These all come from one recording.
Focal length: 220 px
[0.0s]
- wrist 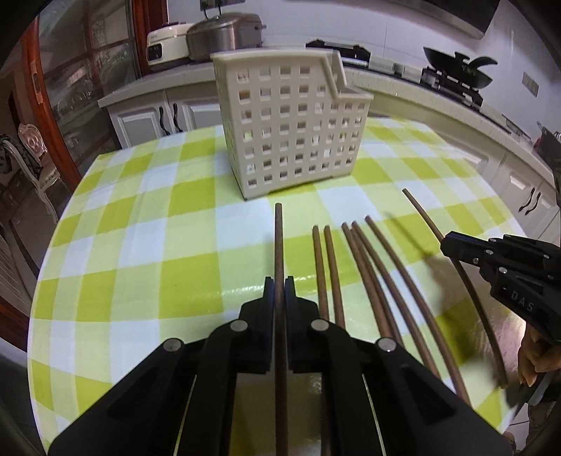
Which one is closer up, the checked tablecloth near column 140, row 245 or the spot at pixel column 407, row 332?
the spot at pixel column 407, row 332
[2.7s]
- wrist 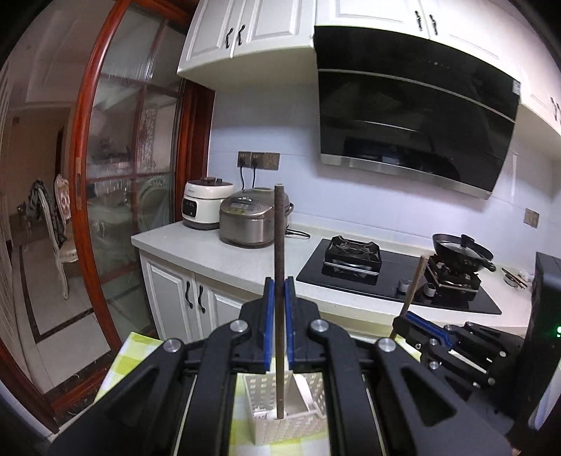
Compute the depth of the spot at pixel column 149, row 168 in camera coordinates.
103.0 centimeters
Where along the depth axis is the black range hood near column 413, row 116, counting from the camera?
64.2 centimeters
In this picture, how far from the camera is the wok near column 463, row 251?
60.5 centimeters
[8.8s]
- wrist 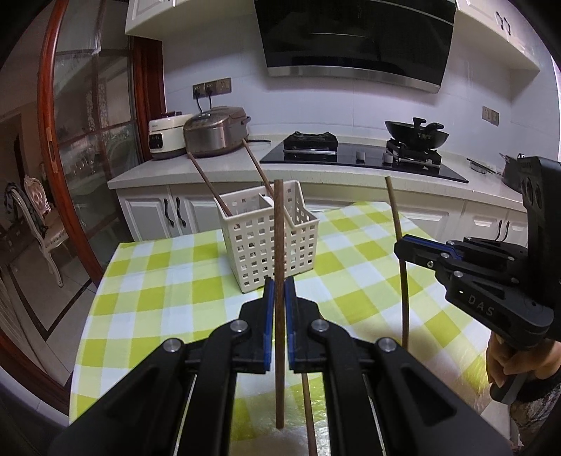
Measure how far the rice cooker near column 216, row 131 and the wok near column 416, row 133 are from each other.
80.8 centimeters
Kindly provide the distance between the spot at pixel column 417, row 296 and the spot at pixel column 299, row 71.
106.1 centimeters
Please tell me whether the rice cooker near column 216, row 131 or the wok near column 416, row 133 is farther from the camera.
the rice cooker
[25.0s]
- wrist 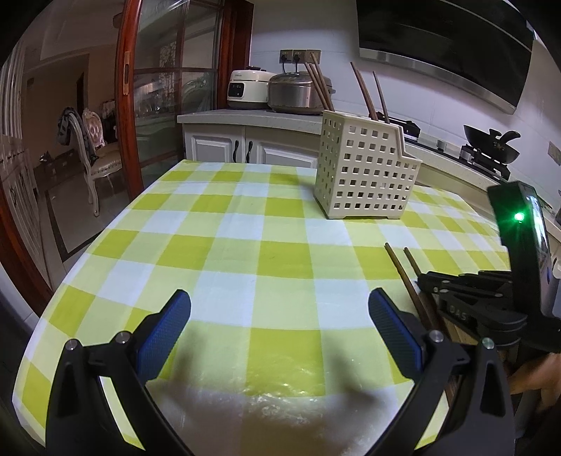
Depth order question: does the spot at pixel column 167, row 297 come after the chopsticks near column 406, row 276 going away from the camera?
nope
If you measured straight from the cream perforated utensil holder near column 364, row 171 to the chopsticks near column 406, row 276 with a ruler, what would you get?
14.7 centimeters
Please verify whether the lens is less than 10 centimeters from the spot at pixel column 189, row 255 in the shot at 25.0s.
nope
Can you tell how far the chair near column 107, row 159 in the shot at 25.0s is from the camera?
153.2 centimeters
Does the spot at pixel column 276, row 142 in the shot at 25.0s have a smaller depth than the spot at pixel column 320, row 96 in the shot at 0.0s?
nope
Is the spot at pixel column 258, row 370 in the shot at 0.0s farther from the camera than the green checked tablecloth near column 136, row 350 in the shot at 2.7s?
nope
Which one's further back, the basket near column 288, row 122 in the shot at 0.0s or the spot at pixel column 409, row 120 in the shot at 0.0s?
the spot at pixel column 409, row 120 in the shot at 0.0s
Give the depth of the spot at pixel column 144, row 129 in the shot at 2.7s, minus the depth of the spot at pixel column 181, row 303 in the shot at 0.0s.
75.7 centimeters
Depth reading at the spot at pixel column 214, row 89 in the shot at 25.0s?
116.9 centimeters
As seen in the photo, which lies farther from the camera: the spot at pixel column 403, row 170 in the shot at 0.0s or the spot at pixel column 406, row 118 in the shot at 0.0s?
the spot at pixel column 406, row 118 in the shot at 0.0s
